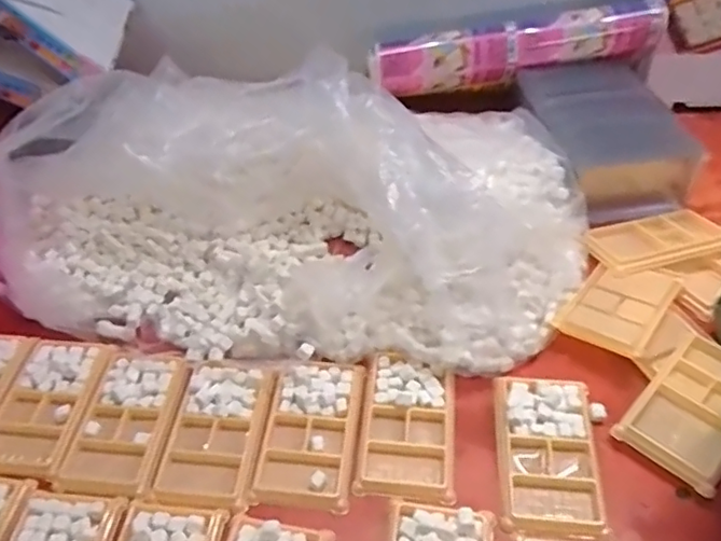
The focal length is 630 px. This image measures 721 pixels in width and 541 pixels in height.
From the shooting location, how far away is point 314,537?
0.475 m

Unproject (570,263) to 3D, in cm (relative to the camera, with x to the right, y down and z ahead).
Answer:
(21.6, -0.7, 65.1)

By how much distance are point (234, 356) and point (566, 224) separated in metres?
0.370

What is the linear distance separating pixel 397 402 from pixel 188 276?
272 millimetres

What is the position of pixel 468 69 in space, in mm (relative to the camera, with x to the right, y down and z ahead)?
(138, -257, 806)

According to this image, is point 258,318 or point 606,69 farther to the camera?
point 606,69

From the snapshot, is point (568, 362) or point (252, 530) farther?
point (568, 362)

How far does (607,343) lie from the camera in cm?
57.9

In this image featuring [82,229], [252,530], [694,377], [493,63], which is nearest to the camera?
[252,530]

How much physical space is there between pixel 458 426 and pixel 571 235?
0.249m

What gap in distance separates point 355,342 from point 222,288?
15.8 cm

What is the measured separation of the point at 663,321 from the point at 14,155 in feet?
2.205

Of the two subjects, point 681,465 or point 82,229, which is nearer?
point 681,465

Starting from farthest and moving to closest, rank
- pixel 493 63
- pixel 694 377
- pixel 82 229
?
1. pixel 493 63
2. pixel 82 229
3. pixel 694 377

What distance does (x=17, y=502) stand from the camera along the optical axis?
1.639 ft

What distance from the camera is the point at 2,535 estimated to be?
481mm

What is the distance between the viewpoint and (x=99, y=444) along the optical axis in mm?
536

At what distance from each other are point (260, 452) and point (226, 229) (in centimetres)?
26.9

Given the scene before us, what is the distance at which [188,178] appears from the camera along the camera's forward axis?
0.702 metres

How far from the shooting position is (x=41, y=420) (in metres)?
0.555

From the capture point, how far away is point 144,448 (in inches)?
20.78

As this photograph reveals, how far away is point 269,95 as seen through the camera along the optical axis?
0.685 meters

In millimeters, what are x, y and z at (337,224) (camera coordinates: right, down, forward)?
(-27, -53, 731)
